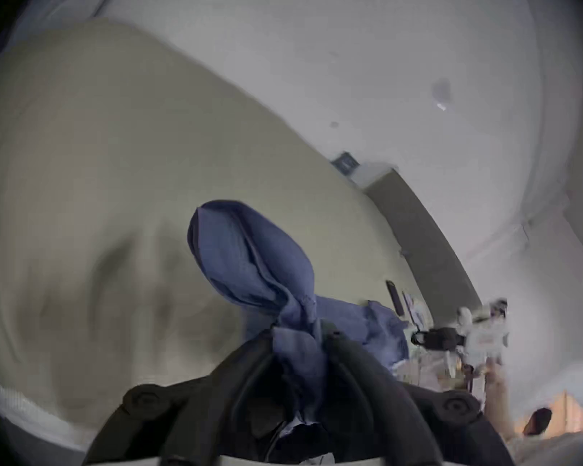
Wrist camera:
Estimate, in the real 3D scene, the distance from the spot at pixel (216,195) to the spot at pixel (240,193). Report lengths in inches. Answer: approx. 2.6 in
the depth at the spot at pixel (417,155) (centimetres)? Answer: approx. 139.4 cm
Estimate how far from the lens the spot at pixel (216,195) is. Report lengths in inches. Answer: approx. 14.0 in
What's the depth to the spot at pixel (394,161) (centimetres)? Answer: approx. 142.1 cm
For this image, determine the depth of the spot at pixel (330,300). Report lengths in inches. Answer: approx. 16.4 in
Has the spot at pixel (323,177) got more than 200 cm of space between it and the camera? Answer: no
